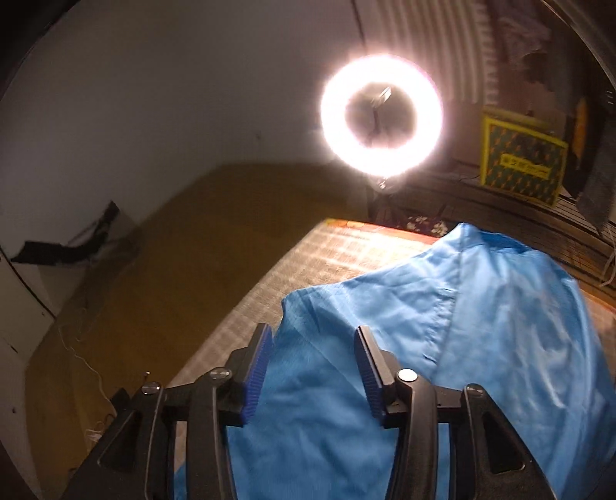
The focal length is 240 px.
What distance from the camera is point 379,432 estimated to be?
0.751 ft

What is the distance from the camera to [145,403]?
57 millimetres

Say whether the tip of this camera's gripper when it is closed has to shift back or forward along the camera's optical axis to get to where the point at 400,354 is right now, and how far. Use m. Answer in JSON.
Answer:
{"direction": "forward", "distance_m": 0.167}

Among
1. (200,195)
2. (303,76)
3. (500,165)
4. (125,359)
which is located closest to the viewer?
(500,165)

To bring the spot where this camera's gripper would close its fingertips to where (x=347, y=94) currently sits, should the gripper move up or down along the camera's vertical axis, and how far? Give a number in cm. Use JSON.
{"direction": "up", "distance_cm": 40.9}

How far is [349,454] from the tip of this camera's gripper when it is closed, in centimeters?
21.1

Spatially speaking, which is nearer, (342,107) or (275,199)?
(342,107)

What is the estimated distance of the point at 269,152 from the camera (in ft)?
6.569

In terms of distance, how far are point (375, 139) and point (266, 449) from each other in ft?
2.033

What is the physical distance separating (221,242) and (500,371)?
1305mm

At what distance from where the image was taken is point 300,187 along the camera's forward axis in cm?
148.9

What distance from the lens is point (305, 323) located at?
0.368m

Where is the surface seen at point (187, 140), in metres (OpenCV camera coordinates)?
(-1.323, -1.384, 2.077)

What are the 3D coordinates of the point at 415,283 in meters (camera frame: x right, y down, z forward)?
(0.183, 0.026, 0.379)

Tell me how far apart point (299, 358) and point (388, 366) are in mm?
271

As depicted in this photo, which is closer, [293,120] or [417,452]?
[417,452]

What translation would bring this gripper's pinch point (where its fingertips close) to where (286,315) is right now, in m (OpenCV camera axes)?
(-0.038, 0.043, 0.256)

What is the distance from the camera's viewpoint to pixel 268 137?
73.64 inches

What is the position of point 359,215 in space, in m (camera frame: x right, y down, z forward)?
(0.244, -0.255, 1.119)

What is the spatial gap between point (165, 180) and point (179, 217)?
2.567 feet

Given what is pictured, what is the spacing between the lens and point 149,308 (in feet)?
3.402

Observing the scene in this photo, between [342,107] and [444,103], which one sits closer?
[342,107]

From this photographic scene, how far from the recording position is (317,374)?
307mm

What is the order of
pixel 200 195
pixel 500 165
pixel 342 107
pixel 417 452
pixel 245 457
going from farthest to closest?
pixel 200 195 > pixel 500 165 > pixel 342 107 > pixel 245 457 > pixel 417 452

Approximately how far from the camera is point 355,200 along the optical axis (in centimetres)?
121.7

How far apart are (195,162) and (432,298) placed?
2.713 metres

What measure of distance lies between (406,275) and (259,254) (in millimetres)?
797
